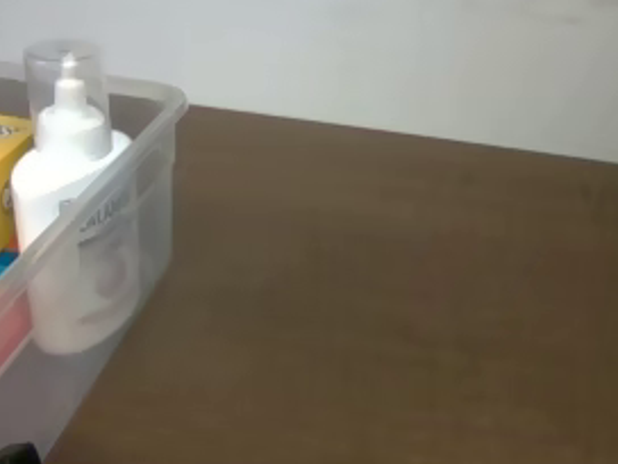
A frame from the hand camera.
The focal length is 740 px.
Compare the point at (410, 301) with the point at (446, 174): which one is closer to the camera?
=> The point at (410, 301).
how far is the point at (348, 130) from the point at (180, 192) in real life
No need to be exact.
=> 17 cm.
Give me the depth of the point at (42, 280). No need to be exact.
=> 28 cm.
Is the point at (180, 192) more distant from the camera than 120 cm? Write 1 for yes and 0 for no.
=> 0
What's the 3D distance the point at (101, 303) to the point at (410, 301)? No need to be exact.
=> 17 cm.
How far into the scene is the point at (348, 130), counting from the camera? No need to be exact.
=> 62 cm.
